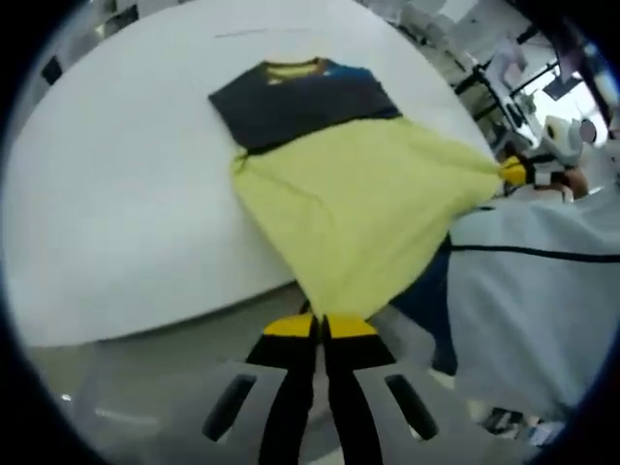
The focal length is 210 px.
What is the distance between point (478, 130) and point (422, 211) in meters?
0.619

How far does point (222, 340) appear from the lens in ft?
0.668

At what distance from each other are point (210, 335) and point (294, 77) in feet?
1.415

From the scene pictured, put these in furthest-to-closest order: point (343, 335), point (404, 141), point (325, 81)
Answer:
point (325, 81) > point (404, 141) > point (343, 335)

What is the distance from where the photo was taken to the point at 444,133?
399mm

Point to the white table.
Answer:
[117,193]

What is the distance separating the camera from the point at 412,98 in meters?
0.396

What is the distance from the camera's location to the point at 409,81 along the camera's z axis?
0.417m

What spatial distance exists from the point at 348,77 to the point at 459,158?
268 mm

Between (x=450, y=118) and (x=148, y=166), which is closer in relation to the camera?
(x=148, y=166)

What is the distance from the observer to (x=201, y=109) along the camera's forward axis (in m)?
0.251

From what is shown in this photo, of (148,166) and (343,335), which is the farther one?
(148,166)

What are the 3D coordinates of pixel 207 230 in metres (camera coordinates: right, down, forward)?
(-0.134, 0.004, 0.226)

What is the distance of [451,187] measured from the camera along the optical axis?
0.218 m

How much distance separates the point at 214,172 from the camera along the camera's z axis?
24.1cm

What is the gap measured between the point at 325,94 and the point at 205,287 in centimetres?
35.2

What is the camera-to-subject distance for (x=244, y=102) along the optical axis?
0.266m

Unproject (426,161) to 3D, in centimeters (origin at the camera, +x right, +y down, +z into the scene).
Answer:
(14.5, -8.7, 23.7)
